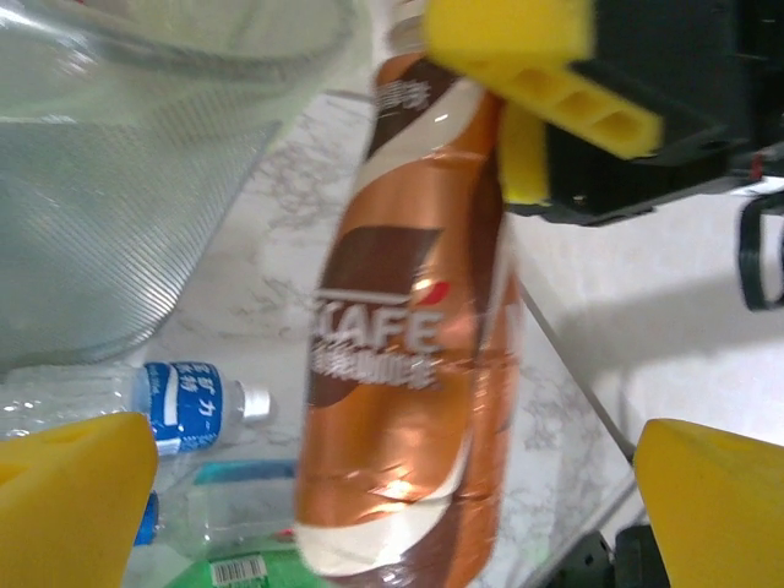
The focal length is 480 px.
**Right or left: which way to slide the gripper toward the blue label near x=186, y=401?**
Left.

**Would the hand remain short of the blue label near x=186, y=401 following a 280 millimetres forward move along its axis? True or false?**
False.

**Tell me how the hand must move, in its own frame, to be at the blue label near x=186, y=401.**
138 millimetres to the left, 144 millimetres down, 167 millimetres forward.

